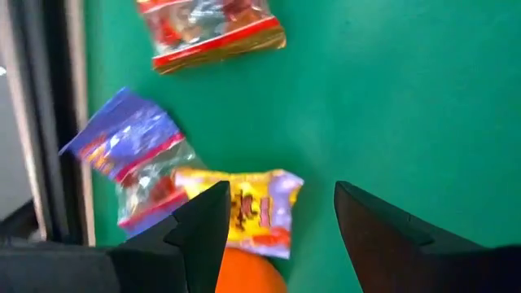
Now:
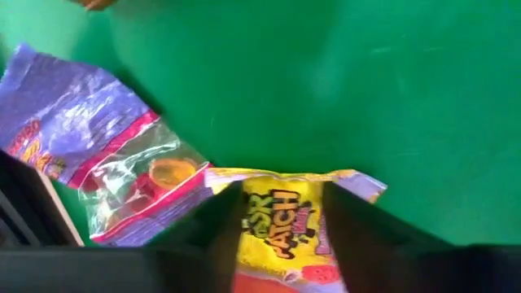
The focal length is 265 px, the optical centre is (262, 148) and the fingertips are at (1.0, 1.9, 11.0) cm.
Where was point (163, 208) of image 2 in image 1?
[174, 203]
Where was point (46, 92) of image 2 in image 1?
[122, 115]
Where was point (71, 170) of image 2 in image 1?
[118, 169]
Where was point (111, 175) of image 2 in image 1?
[144, 175]
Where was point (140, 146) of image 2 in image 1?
[168, 156]
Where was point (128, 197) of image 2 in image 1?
[152, 193]
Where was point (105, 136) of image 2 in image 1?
[147, 147]
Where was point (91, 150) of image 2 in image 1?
[136, 156]
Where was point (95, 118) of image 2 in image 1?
[144, 135]
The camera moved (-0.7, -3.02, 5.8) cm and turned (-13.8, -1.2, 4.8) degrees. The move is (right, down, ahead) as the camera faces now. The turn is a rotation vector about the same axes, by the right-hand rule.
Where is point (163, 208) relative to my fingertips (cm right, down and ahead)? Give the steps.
In image 1: (174, 203)
Lens distortion: small
Without the rotation = (174, 203) rotated by (13.8, 1.2, -4.8) degrees = (184, 145)
Disparity in y = 145 - 208 = -63 px
Pixels from centre = 145 - 148 = -3 px
Depth = (focal length * move down - pixels from centre * move ahead) / disparity = (265 * (-3.02) - (-3) * 5.8) / (-63) = (-800.3 - (-17.4)) / (-63) = -782.9 / (-63) = 12.4 cm
Right of the camera = (x - centre x) * depth / focal length = (163 - 262) * 12.4 / 265 = -4.6 cm
Down from the camera = (y - centre y) * depth / focal length = (208 - 148) * 12.4 / 265 = 2.8 cm
From the fingertips = (right, down, depth) - fingertips = (-4.6, 2.8, 12.4) - (1.0, 1.9, 11.0) = (-5.6, 0.9, 1.4) cm
Would the fingertips close on that exact spot? no
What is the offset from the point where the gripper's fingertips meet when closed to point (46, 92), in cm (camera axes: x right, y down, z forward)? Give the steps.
In image 1: (122, 115)
Lens distortion: small
Without the rotation = (122, 115) rotated by (13.8, 1.2, -4.8) degrees = (116, 60)
Disparity in x = 116 - 46 = 70 px
Pixels from centre = 116 - 262 = -146 px
Depth = (focal length * move right - pixels from centre * move ahead) / disparity = (265 * (-0.7) - (-146) * 5.8) / 70 = (-185.5 - (-846.8)) / 70 = 661.3 / 70 = 9.4 cm
Right of the camera = (x - centre x) * depth / focal length = (46 - 262) * 9.4 / 265 = -7.7 cm
Down from the camera = (y - centre y) * depth / focal length = (92 - 148) * 9.4 / 265 = -2.0 cm
From the fingertips = (right, down, depth) - fingertips = (-7.7, -2.0, 9.4) - (1.0, 1.9, 11.0) = (-8.7, -3.9, -1.6) cm
Would the fingertips close on that exact spot? no
